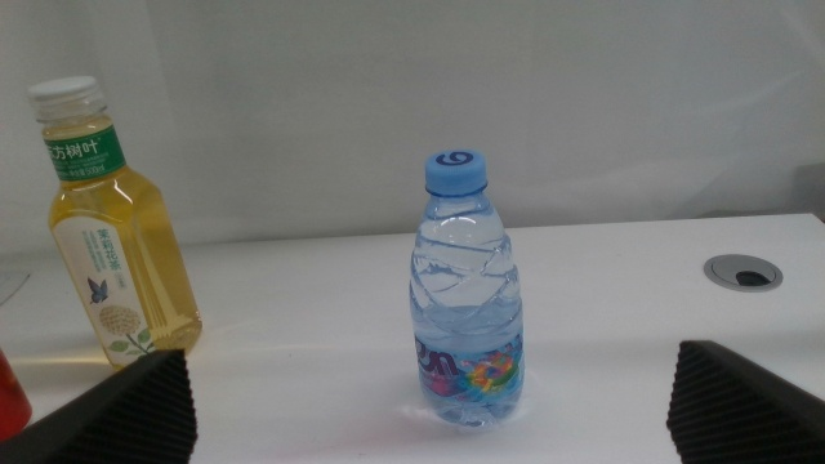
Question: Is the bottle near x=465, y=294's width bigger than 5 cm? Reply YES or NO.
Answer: YES

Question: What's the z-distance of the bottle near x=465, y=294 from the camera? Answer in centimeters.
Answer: 30.6 cm

